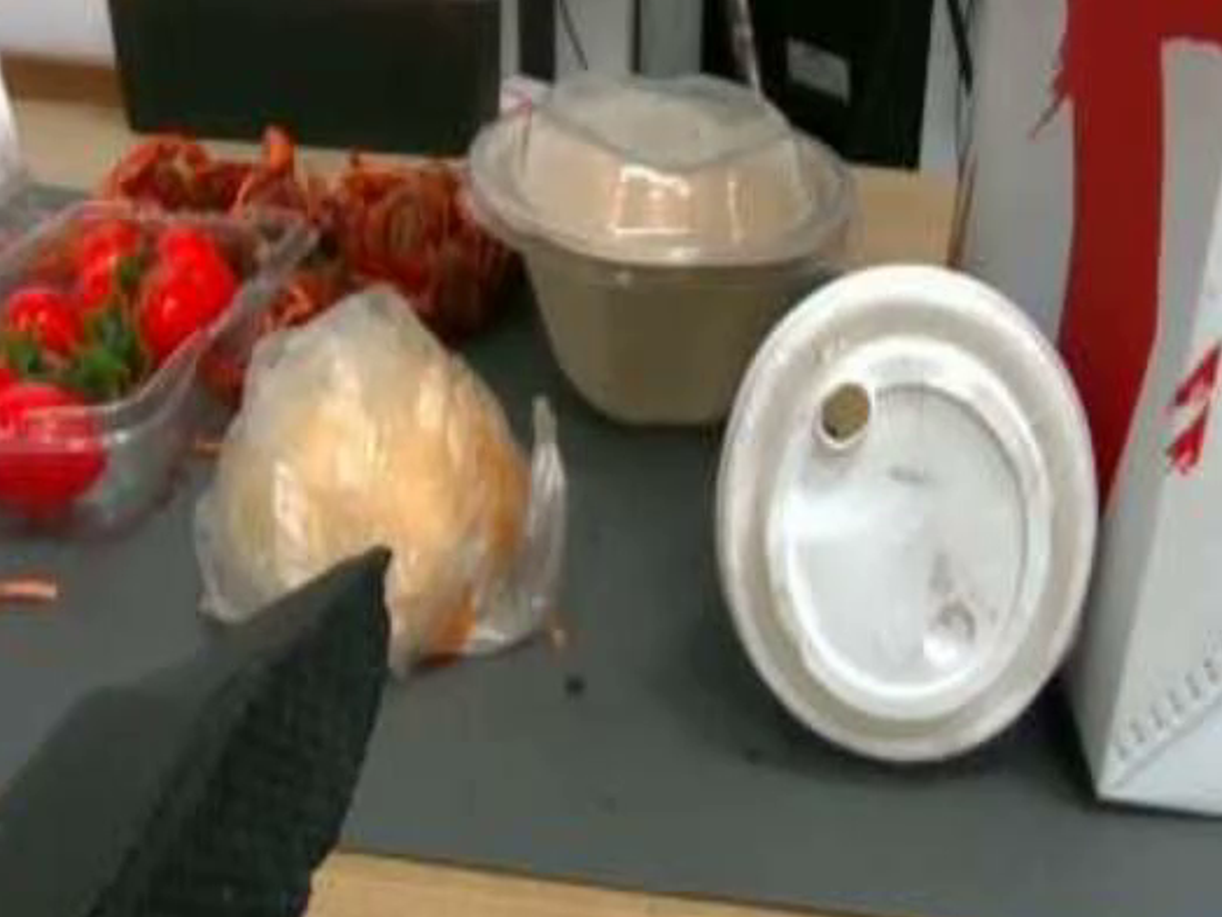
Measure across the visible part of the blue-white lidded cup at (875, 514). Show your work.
Physical size: about 9.0 cm
Opposite edges: (714, 514), (1097, 514)
Size in the image = 1097 - 714 = 383 px
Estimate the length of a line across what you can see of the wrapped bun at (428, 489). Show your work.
Physical size: about 9.9 cm
Opposite edges: (229, 432), (560, 528)
Size in the image = sqrt((560 - 229)^2 + (528 - 432)^2) = 345 px
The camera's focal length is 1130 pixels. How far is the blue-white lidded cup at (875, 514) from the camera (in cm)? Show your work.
Distance from the camera = focal length * physical size / size in the image = 1130 * 9.0 / 383 = 26.6 cm
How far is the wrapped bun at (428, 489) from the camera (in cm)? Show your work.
Distance from the camera = focal length * physical size / size in the image = 1130 * 9.9 / 345 = 32.4 cm
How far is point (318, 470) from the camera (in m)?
0.31
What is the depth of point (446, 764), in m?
0.28
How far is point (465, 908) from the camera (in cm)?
24.2
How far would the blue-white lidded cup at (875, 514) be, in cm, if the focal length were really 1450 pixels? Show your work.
Distance from the camera = focal length * physical size / size in the image = 1450 * 9.0 / 383 = 34.1 cm
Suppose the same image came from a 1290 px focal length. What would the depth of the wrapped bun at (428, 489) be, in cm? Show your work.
Distance from the camera = focal length * physical size / size in the image = 1290 * 9.9 / 345 = 37.0 cm
